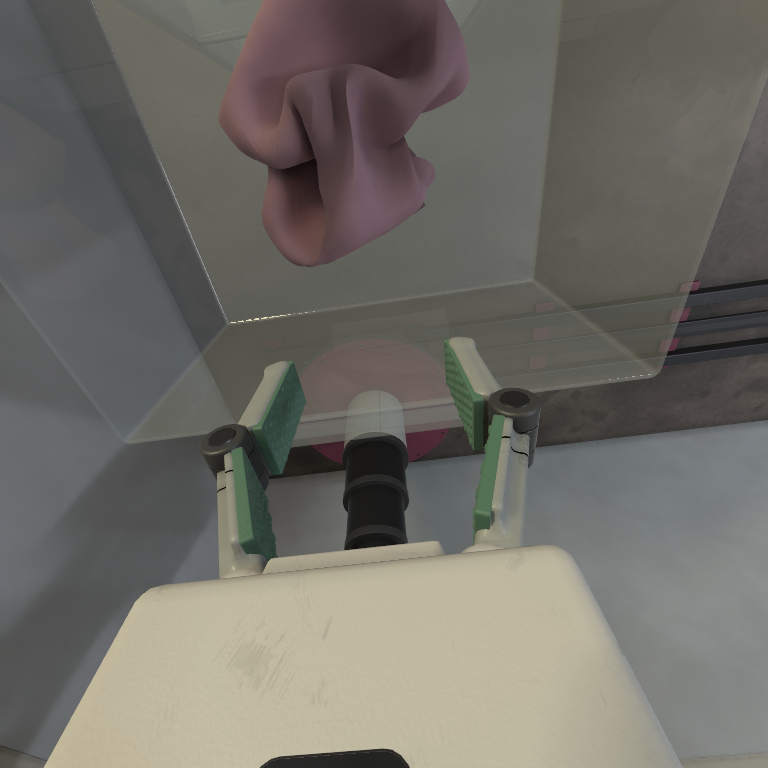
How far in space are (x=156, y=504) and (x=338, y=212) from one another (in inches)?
36.41

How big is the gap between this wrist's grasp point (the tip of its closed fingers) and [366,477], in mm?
582

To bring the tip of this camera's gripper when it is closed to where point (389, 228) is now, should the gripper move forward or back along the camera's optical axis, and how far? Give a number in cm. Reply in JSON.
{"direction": "forward", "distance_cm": 15.0}

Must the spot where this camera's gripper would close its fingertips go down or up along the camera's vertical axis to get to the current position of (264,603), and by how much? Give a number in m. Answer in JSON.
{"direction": "down", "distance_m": 0.036}

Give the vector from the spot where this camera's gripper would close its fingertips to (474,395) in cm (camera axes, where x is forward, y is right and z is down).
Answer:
(-4.0, 3.7, 0.5)

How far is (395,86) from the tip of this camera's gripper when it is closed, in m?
0.233

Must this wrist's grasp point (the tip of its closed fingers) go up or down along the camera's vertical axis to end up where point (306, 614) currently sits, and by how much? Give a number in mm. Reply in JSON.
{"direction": "down", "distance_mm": 37}

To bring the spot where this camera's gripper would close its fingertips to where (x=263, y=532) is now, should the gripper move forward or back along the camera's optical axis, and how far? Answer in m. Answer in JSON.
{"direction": "back", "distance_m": 0.066}

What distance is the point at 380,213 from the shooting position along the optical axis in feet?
0.964

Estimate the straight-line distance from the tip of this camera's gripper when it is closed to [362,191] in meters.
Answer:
0.192

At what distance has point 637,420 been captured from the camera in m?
1.385

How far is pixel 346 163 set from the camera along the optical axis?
0.858 feet

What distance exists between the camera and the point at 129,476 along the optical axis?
80.4 centimetres

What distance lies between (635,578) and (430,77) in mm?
1286

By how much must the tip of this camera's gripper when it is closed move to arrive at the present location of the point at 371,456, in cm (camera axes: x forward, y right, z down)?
(59.7, -2.2, 16.1)

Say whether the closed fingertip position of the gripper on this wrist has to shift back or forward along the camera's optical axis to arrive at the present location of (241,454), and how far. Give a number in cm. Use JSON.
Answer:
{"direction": "back", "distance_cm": 4.9}

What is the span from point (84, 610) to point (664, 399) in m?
1.837

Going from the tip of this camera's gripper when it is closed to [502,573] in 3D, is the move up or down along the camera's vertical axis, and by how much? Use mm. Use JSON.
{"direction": "down", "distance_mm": 31}

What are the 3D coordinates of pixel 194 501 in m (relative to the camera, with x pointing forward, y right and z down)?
(1.027, -0.569, 0.353)

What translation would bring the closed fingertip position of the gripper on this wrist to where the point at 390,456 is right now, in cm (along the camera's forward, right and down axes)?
(60.8, 2.0, 16.4)
